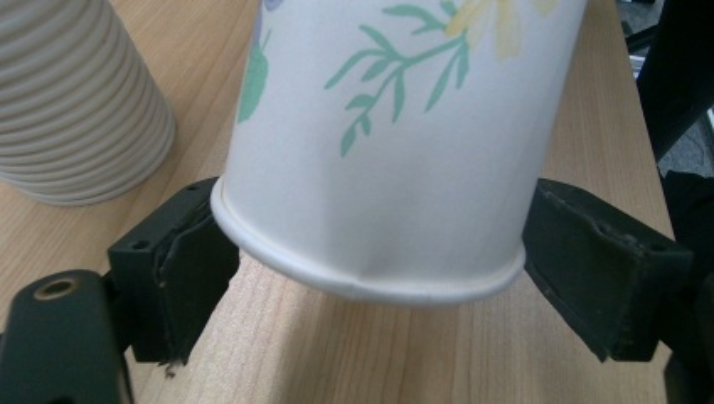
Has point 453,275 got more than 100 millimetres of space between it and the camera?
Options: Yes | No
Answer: No
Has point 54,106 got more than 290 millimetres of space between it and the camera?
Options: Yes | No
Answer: No
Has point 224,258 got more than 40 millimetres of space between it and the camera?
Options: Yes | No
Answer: Yes
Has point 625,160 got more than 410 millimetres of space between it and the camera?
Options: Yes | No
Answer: No
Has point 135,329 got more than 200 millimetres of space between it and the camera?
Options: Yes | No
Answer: No
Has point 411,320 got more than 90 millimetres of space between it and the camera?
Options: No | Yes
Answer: Yes
